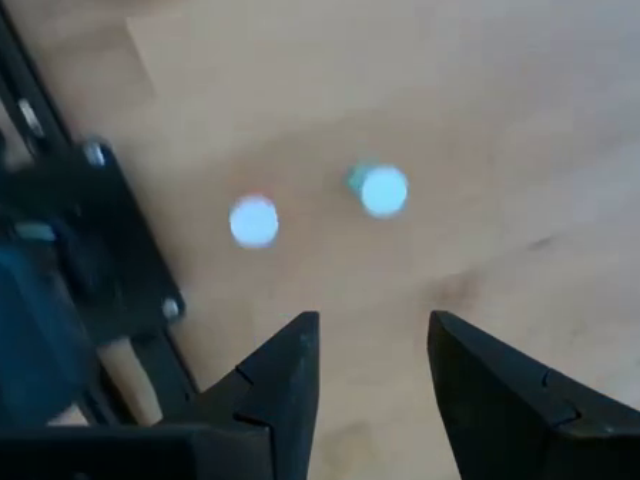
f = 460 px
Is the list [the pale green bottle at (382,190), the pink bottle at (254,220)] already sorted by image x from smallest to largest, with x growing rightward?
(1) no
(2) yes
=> (1) no
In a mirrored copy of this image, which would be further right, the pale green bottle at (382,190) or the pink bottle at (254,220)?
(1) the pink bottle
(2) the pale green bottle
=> (1) the pink bottle
